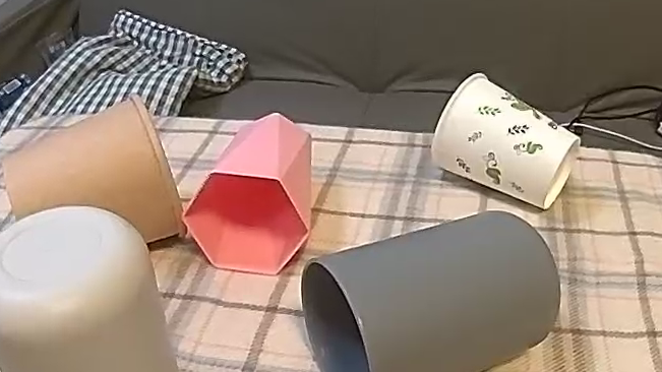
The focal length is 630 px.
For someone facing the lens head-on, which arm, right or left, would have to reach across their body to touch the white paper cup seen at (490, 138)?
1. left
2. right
2
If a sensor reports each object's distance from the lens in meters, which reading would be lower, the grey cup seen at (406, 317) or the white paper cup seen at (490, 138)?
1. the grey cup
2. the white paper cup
1
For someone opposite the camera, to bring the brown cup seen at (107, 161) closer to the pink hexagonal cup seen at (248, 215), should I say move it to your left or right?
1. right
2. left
2
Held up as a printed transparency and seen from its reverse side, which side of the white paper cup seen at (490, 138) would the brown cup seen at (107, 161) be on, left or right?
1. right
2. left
1
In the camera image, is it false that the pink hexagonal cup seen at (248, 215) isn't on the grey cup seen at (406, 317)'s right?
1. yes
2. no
2
